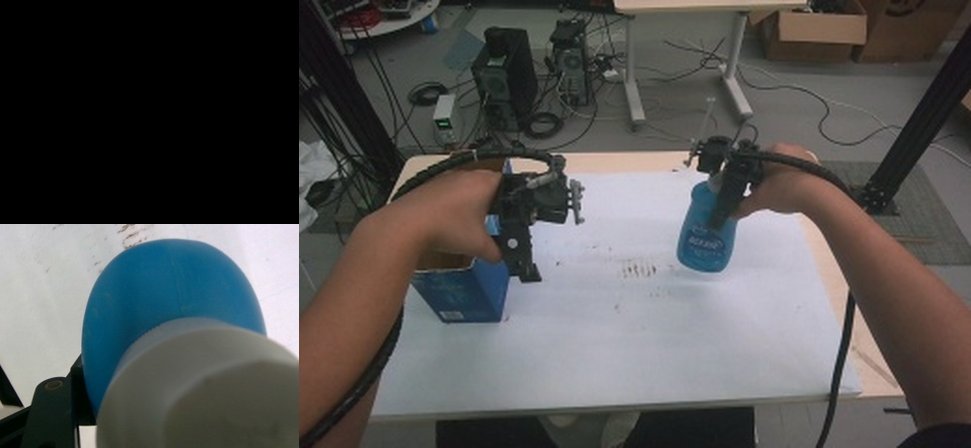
From the camera, how far is pixel (x=24, y=346)? Answer in a sentence.
Answer: The range from the camera to pixel (x=24, y=346) is 0.274 metres.
Find the distance between pixel (x=76, y=241) and the camera. Answer in a sentence.
Answer: Pixel (x=76, y=241) is at a depth of 0.249 metres.
How far is pixel (x=80, y=291) from where the picture was taken? Answer in a sentence.
Answer: Pixel (x=80, y=291) lies at roughly 0.260 metres from the camera.
depth of pixel (x=25, y=402)
Answer in a sentence.
Answer: The distance from the camera to pixel (x=25, y=402) is 0.289 metres.
Find the distance between pixel (x=195, y=233) and the camera. Answer in a sentence.
Answer: Pixel (x=195, y=233) is at a depth of 0.247 metres.
Pixel (x=80, y=291) from pixel (x=26, y=328), distance? Answer in a sentence.
Answer: The 3D distance between pixel (x=80, y=291) and pixel (x=26, y=328) comes to 0.090 metres.
How far does pixel (x=26, y=328) lie from the point of view of this shot? Answer in a sentence.
Answer: Pixel (x=26, y=328) is at a depth of 0.269 metres.
